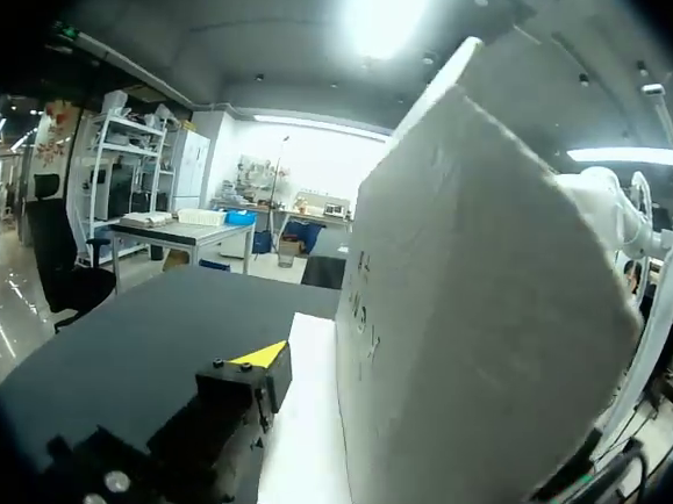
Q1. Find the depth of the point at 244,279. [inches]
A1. 27.3 in

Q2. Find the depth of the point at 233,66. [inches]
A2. 118.1 in

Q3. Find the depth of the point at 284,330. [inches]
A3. 18.3 in

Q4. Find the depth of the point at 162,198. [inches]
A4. 112.1 in

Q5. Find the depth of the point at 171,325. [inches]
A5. 14.8 in

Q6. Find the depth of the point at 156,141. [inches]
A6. 93.9 in

